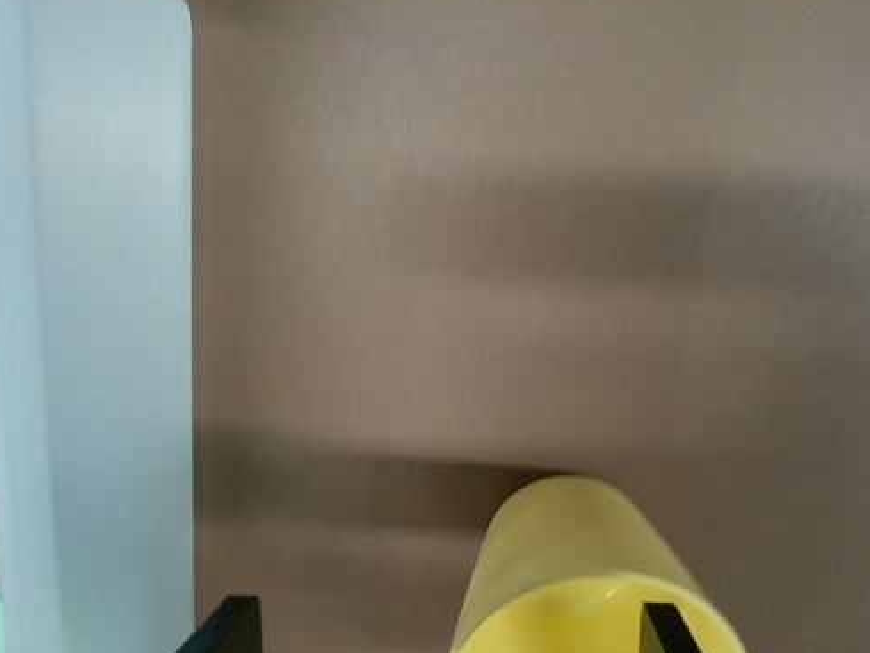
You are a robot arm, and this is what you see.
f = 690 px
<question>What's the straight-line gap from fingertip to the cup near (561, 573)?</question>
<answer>Measured from the fingertips, the cup near (561, 573) is 3.2 centimetres away.</answer>
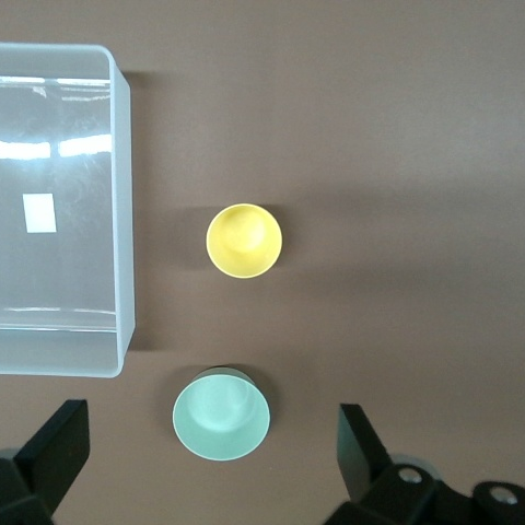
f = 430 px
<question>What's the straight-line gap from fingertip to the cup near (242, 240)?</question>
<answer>Measured from the fingertips, the cup near (242, 240) is 36.2 centimetres away.</answer>
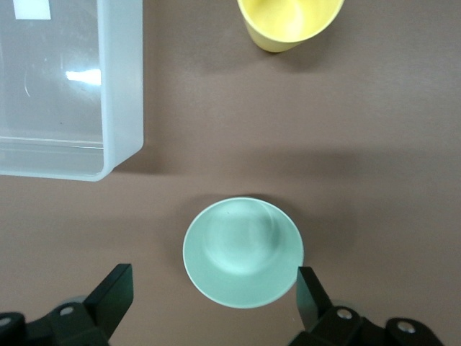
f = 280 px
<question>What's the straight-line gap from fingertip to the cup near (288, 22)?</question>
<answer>Measured from the fingertips, the cup near (288, 22) is 24.5 centimetres away.</answer>
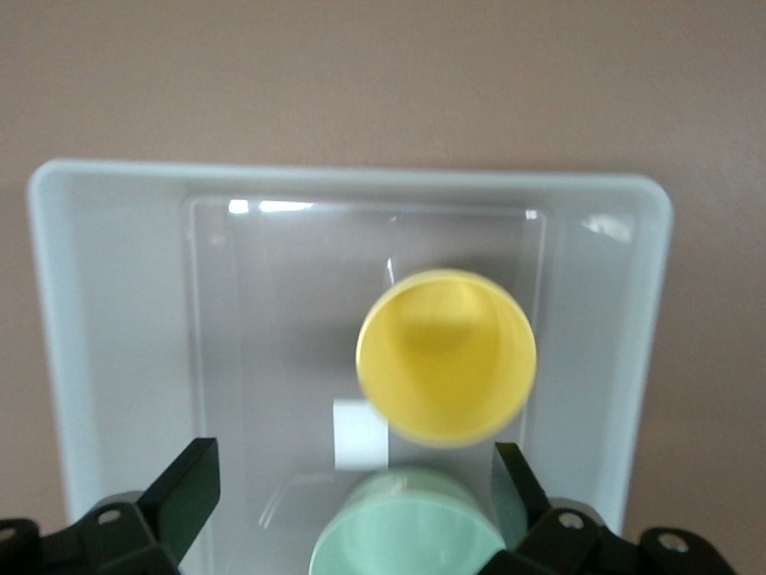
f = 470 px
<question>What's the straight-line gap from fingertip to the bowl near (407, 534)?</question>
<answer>Measured from the fingertips, the bowl near (407, 534) is 19.0 centimetres away.</answer>
